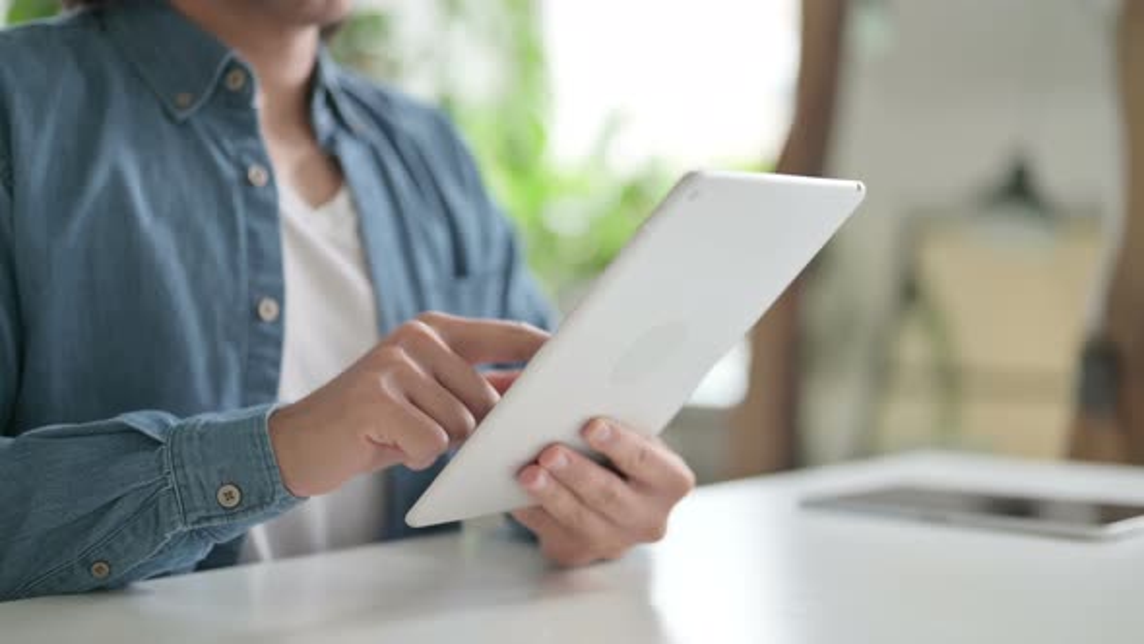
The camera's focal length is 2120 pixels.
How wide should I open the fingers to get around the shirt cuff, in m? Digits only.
0.065
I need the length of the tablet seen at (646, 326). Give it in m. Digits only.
0.290
